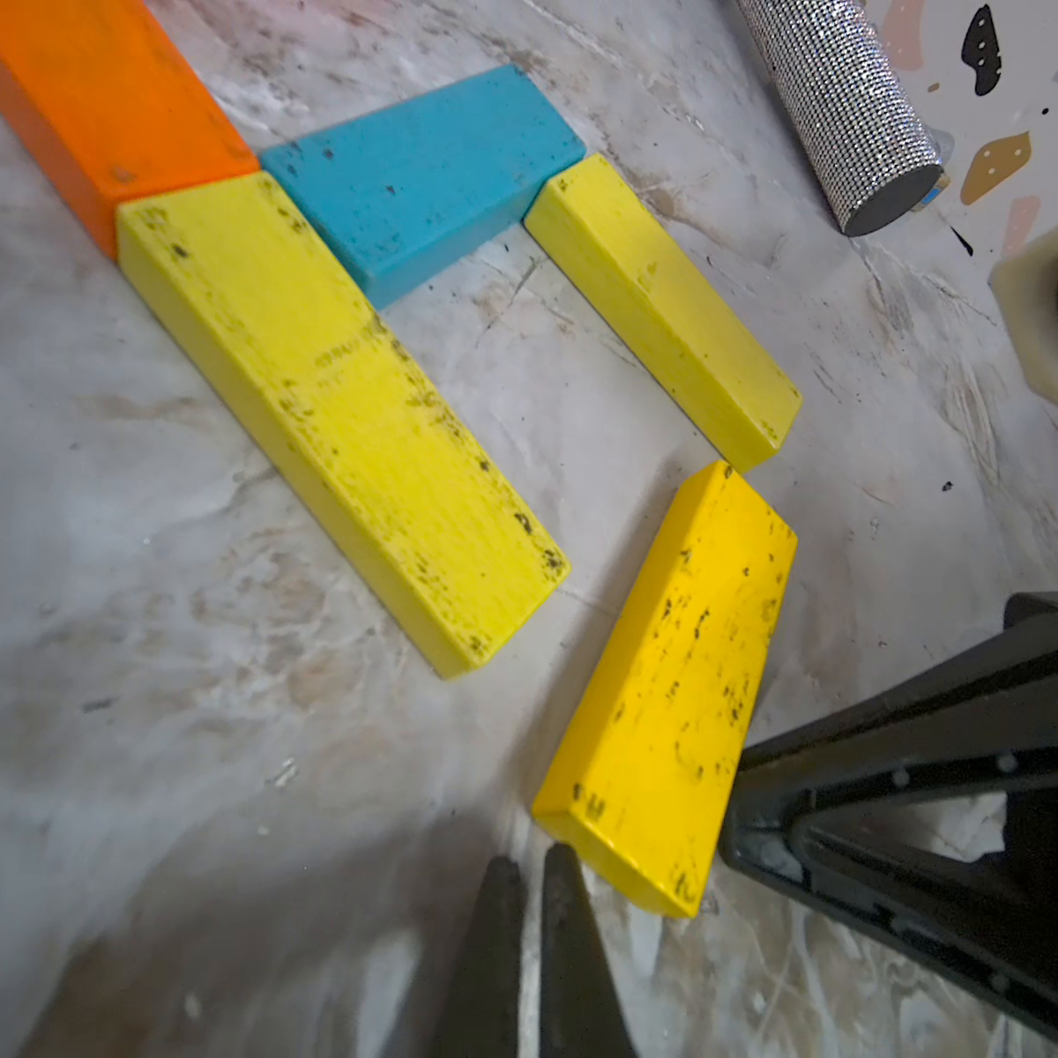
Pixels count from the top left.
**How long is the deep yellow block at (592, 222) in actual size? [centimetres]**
approximately 8.8 cm

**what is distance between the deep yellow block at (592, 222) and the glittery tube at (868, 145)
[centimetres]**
approximately 17.9 cm

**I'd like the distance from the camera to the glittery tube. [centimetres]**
approximately 24.8 cm

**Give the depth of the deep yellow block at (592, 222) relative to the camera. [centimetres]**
approximately 15.2 cm

